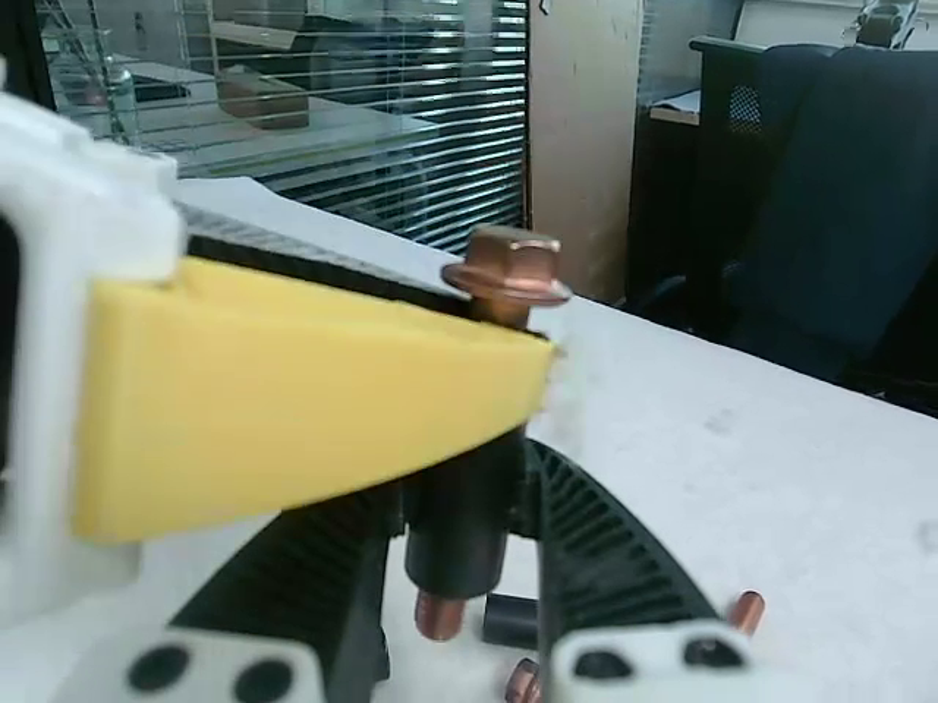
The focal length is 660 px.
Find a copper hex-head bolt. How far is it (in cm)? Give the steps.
Position in the image: (509, 267)
Endpoints: (474, 230), (541, 305)
Apparent span = sqrt((541 - 474)^2 + (305 - 230)^2) = 101 px
True span ≈ 1.7 cm
Distance from the camera = focal length * true span / apparent span = 660 * 1.7 / 101 = 11.1 cm
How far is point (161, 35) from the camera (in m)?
0.850
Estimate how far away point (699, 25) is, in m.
1.466
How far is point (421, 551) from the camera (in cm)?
12.2
